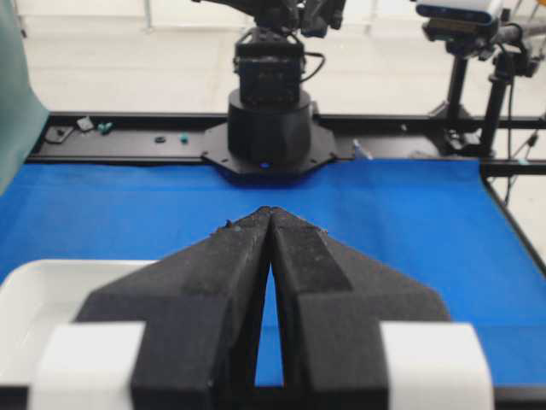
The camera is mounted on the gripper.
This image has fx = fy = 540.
(1) depth from camera for the black rail at pixel (128, 141)
No need to be exact.
Solution: 89 cm
(2) Can you tell me which is farther away, point (83, 162) or point (418, 211)?
Solution: Point (83, 162)
(3) How far from the camera would you say point (493, 178) is? No need to be exact.
Solution: 83 cm
(4) How big is the depth gap between point (41, 161) and point (31, 245)? No need to be exact.
Solution: 18 cm
